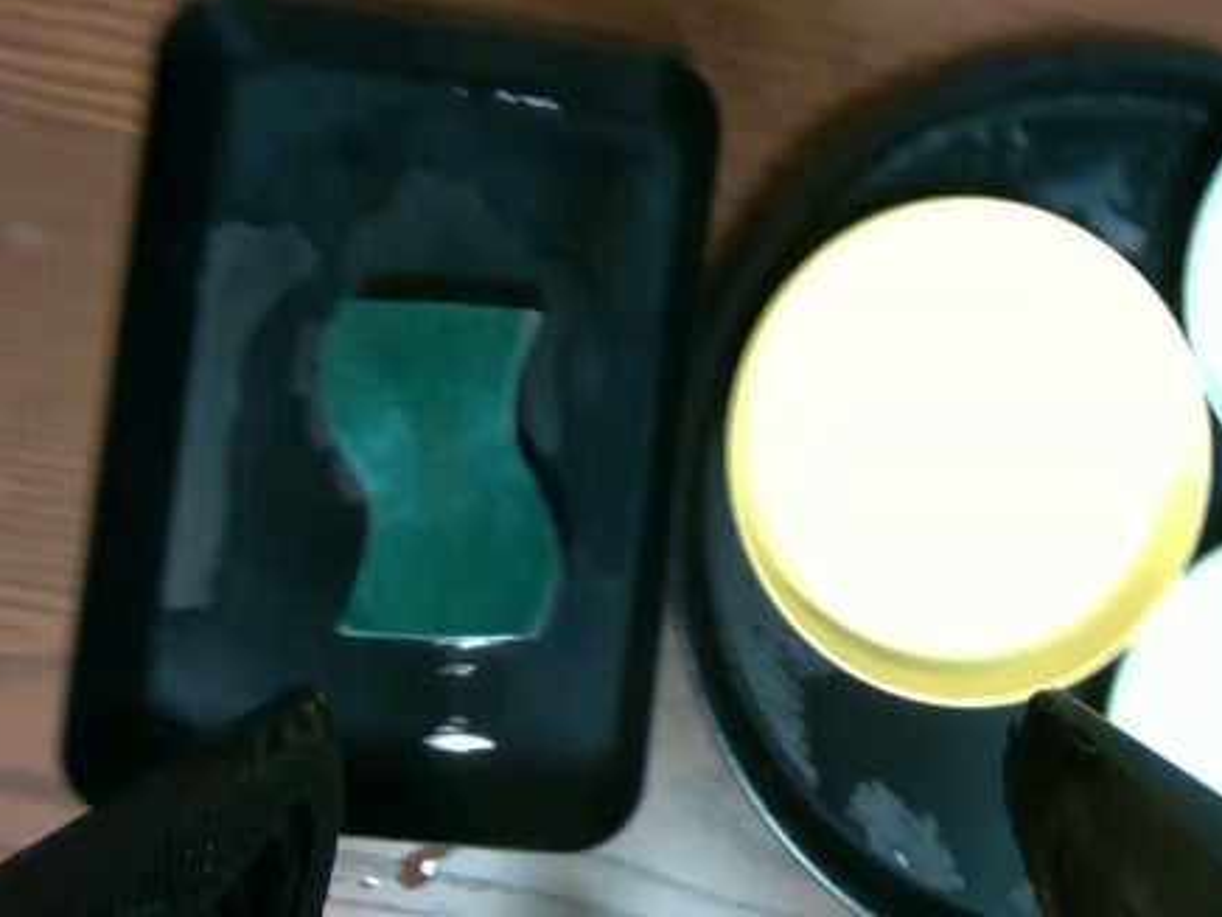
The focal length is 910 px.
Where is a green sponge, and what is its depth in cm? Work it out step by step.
Pixel: (424, 360)
Endpoints: (423, 300), (453, 638)
Size in the image = √((453 − 423)² + (638 − 300)²) = 339 px
Actual size ≈ 11.4 cm
Distance = focal length × actual size ÷ size in the image = 910 × 11.4 ÷ 339 = 30.6 cm
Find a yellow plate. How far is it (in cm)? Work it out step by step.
Pixel: (971, 427)
Endpoints: (968, 200), (968, 705)
Size in the image = 705 − 200 = 505 px
Actual size ≈ 18.7 cm
Distance = focal length × actual size ÷ size in the image = 910 × 18.7 ÷ 505 = 33.7 cm
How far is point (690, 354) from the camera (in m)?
0.335
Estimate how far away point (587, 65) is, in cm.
31.9
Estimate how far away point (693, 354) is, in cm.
33.4
